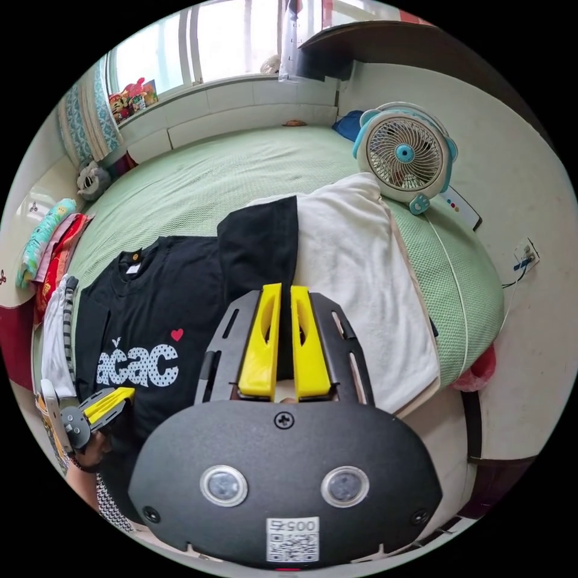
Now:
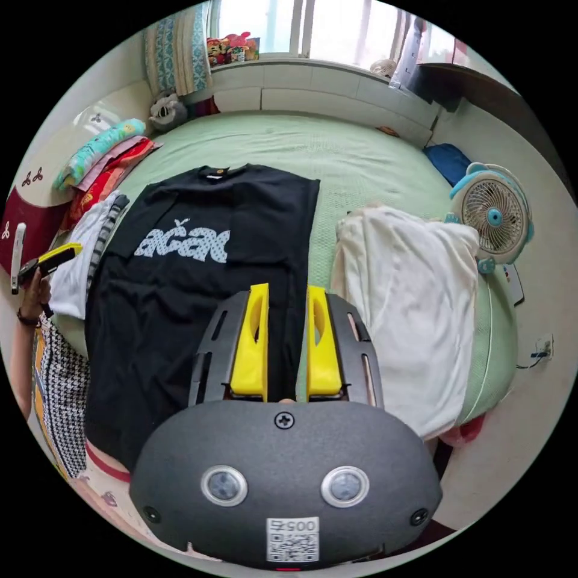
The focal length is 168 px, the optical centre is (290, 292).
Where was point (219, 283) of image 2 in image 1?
[153, 326]
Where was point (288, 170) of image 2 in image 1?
[193, 202]
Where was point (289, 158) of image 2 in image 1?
[195, 189]
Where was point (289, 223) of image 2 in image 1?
[195, 251]
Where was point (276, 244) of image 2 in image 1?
[187, 275]
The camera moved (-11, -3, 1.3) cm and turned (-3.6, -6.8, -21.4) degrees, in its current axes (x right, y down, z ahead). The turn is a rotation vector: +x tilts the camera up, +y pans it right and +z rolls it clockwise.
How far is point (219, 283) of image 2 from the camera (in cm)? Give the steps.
Match in image 1: (153, 326)
Lens distortion: too large to triangulate
Depth ≈ 26.7 cm
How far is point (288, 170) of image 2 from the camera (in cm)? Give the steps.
Match in image 1: (193, 202)
Lens distortion: too large to triangulate
Depth ≈ 39.0 cm
